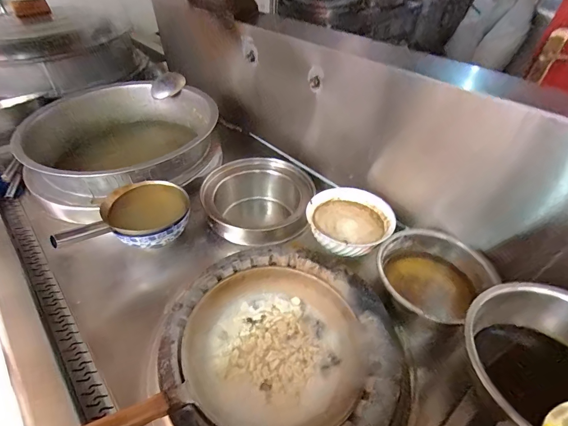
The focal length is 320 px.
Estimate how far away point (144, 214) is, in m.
0.753
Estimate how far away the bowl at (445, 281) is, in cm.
67.7
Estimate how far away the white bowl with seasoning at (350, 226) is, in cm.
77.6
